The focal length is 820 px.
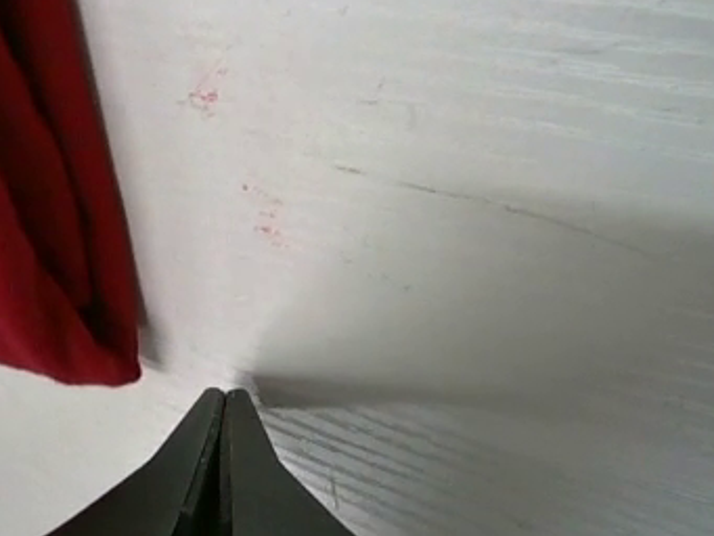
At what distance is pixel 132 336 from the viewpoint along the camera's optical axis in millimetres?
155

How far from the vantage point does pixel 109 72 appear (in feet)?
0.408

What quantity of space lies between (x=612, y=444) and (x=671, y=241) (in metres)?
0.030

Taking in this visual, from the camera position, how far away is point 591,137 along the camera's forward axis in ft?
0.285

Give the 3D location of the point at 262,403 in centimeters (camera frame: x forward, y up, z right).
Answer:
(14.5, -2.4, -1.7)

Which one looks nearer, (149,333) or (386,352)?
(386,352)

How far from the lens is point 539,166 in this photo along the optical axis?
9.2 centimetres

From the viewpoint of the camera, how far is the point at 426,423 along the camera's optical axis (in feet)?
0.403

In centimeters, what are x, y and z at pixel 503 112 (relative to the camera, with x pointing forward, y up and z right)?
(9.1, 1.7, 1.5)

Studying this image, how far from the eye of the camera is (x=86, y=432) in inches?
7.78

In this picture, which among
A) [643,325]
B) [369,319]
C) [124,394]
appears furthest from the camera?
[124,394]

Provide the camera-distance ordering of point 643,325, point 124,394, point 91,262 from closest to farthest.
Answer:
point 643,325 → point 91,262 → point 124,394

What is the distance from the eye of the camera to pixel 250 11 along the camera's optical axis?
0.103 metres

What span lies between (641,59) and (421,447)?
67 millimetres

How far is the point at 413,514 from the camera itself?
135 mm

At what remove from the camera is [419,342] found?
0.115 meters

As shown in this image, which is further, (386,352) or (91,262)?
(91,262)

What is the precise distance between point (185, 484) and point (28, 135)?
0.067m

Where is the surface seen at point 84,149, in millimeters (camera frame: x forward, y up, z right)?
(133, 20, -45)

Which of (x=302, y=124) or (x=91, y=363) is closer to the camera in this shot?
(x=302, y=124)

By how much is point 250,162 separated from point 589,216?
0.048 m

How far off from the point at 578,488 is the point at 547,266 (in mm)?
34

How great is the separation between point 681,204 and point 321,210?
0.046m
